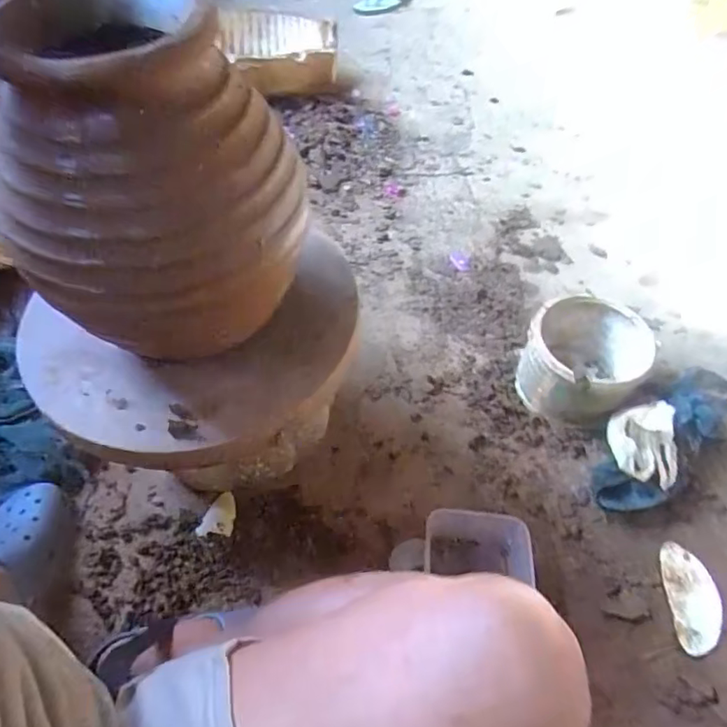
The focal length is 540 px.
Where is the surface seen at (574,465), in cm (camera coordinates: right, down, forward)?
(32.0, 15.6, 82.2)

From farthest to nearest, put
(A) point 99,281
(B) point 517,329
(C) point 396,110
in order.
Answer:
(C) point 396,110, (B) point 517,329, (A) point 99,281

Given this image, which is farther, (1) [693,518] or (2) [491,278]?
(2) [491,278]

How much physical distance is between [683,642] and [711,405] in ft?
1.068

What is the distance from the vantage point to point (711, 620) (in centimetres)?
69.4

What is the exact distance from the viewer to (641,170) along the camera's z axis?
132.4 centimetres

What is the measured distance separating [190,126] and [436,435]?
1.914 feet

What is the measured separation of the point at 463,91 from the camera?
1424mm

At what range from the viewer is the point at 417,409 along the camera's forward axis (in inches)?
35.07

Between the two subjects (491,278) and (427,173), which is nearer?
(491,278)

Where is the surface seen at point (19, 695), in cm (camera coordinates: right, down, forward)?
(-18.0, 17.3, 28.3)

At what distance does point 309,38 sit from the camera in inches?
52.23

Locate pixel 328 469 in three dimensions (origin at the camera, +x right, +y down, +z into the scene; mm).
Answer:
(-54, 162, 829)

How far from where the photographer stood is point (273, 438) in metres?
0.571

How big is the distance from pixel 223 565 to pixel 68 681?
1.384 ft

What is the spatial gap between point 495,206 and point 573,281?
10.25 inches

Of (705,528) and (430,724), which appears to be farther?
(705,528)

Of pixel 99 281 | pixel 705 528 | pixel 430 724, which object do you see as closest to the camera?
pixel 430 724

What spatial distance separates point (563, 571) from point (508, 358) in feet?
1.132

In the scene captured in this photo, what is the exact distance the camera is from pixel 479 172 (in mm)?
1245

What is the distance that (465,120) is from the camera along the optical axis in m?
1.327

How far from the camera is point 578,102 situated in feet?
4.331

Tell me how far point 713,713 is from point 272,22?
5.101 feet
